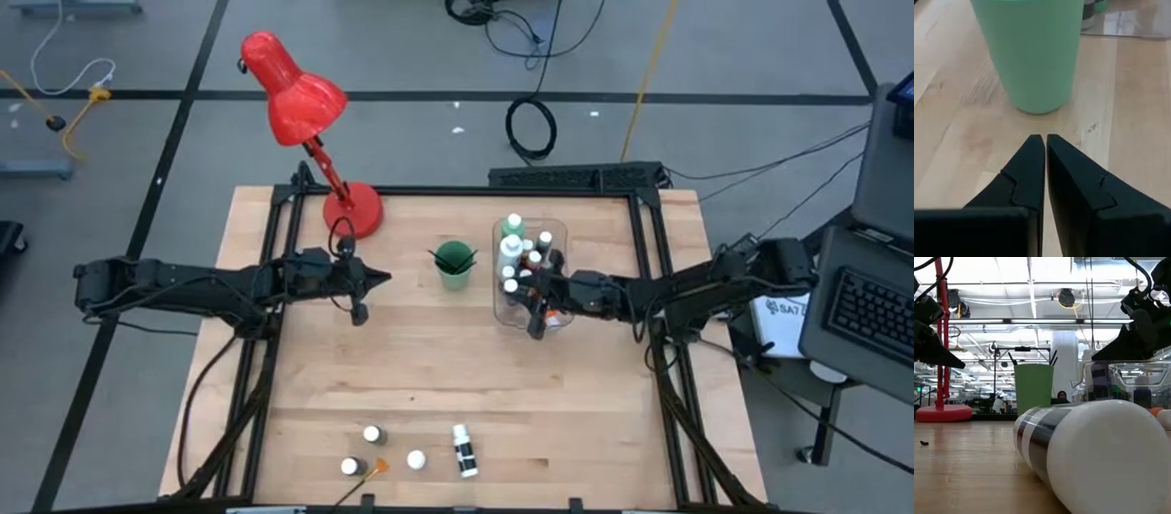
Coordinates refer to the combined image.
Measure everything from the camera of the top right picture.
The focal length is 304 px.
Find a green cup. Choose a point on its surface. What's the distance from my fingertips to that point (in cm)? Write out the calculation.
Where the fingertips would meet: pixel (1041, 145), depth ≈ 11.0 cm
Green cup: pixel (1030, 23), depth ≈ 19.6 cm
Forward = object depth − fingertip depth = 19.6 − 11.0 = 8.6 cm
Right of the fingertips ≈ 0.1 cm
Down from the fingertips ≈ -6.3 cm
Straight-line distance = √(forward² + right² + down²) = √(8.6² + 0.1² + (-6.3)²) = 10.7 cm
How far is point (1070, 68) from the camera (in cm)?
25.4
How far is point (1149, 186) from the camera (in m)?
0.22
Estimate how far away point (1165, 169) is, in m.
0.22
